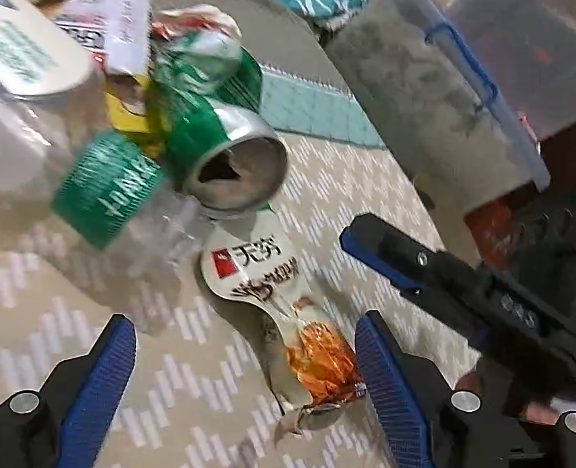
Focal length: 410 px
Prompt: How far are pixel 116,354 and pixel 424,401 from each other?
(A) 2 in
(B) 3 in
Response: B

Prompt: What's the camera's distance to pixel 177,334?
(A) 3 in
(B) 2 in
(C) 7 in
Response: C

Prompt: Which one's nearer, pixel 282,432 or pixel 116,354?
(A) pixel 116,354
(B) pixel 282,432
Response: A

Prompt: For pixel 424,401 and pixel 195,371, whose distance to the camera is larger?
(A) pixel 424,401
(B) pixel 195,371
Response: B

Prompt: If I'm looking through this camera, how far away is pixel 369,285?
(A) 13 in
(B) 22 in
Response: A

